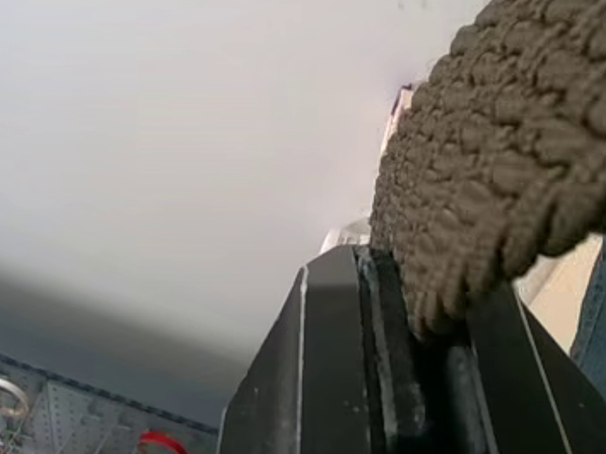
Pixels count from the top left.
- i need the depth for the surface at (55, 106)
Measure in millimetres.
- Around 915 millimetres.
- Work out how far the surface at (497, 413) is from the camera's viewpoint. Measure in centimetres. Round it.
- Its depth is about 6 centimetres.
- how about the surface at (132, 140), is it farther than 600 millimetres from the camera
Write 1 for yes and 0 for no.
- 1
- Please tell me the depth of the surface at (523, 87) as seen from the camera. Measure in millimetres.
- It's about 67 millimetres away.
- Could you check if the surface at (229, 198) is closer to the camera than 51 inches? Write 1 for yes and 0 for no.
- 1
